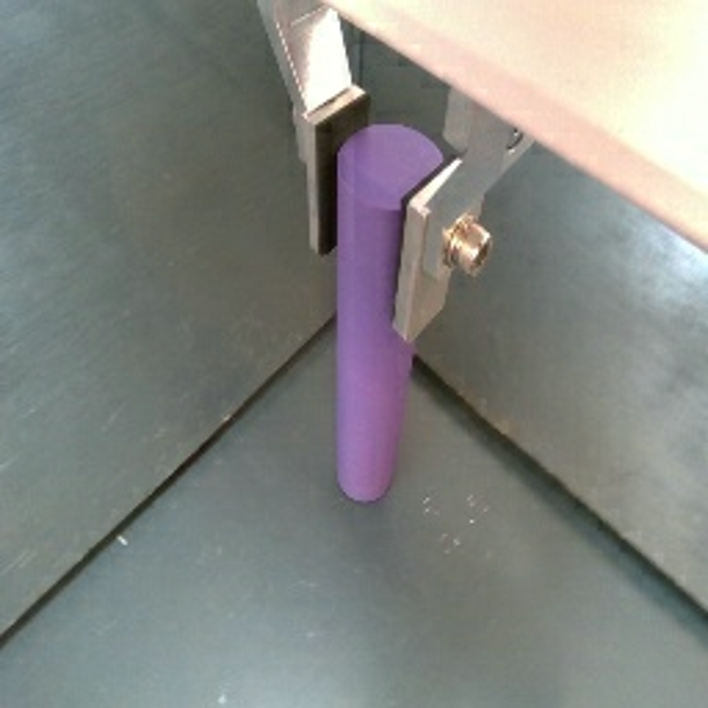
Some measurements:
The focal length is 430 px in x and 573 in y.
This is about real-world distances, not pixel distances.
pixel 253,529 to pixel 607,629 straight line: 7.1 inches
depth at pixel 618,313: 8.7 inches
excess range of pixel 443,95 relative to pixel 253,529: 1.5 inches
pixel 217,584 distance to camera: 8.7 inches
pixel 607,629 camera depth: 8.1 inches
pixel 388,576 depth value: 8.7 inches
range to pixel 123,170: 9.1 inches
